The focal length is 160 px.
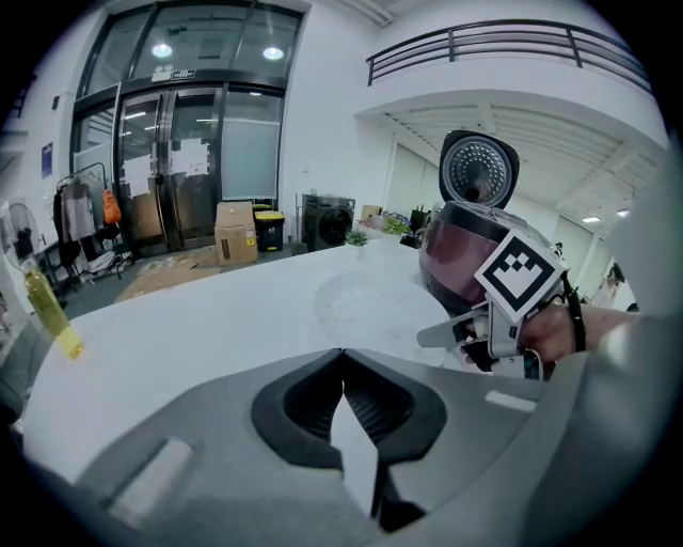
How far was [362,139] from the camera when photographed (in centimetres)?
247.3

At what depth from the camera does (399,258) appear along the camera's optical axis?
0.569 metres

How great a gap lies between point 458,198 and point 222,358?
2.314ft

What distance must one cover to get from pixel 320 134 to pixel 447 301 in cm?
292.8

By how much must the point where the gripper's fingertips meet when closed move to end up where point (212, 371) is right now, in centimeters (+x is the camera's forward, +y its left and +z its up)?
(4.3, 16.7, -7.3)

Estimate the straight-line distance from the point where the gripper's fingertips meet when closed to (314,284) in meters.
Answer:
0.252

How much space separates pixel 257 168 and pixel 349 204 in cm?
161.0

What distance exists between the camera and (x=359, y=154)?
8.544 ft

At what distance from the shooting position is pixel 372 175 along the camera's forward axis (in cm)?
299.4

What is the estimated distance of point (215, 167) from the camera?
68.93 inches

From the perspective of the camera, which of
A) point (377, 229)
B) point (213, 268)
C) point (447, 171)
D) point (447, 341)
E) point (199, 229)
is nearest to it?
point (447, 341)

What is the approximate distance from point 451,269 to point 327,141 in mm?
2911

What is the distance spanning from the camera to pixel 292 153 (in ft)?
6.761

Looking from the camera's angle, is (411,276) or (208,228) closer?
(411,276)

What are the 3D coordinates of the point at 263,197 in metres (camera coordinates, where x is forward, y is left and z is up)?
(2.419, 1.272, 1.253)

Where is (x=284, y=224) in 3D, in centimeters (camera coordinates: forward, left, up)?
(254.7, 90.5, 77.8)

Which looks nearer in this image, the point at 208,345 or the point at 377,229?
the point at 208,345

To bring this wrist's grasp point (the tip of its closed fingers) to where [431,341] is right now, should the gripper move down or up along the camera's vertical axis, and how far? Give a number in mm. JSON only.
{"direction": "down", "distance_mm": 38}

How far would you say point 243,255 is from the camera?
1837 millimetres

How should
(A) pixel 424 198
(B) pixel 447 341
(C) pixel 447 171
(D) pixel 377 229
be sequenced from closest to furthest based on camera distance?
1. (B) pixel 447 341
2. (C) pixel 447 171
3. (D) pixel 377 229
4. (A) pixel 424 198

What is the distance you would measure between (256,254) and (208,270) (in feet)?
2.053

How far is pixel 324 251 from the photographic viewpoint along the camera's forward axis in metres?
0.522

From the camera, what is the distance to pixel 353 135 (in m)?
2.351

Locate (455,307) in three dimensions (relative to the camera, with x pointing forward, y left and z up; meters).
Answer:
(0.270, -0.227, -0.070)

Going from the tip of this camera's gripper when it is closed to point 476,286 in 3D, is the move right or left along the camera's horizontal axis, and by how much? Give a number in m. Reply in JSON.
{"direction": "right", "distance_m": 0.217}

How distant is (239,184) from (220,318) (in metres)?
2.734

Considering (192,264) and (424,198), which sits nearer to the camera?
(192,264)
